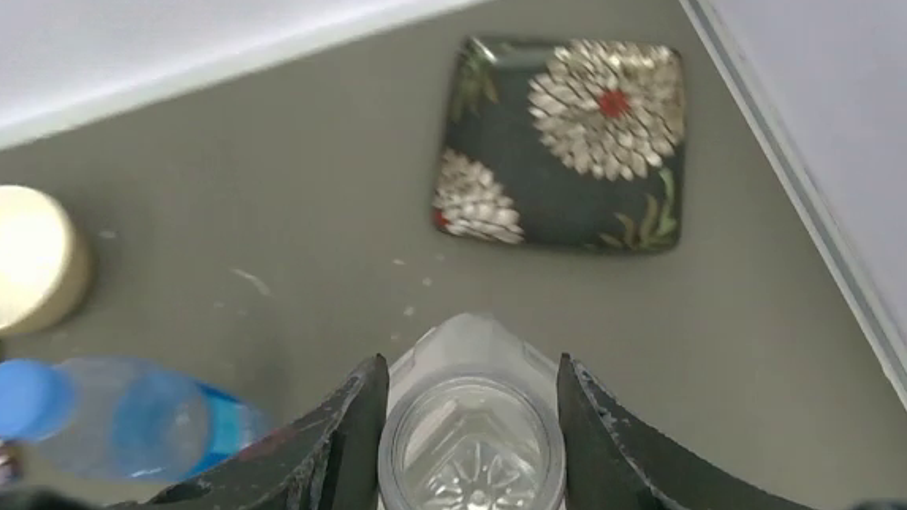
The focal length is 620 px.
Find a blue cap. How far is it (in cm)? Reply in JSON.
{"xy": [29, 396], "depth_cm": 25.0}
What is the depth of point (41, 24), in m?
0.49
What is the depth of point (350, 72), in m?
0.56
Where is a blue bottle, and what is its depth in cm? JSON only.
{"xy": [110, 417], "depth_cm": 28.7}
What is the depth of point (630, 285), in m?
0.48
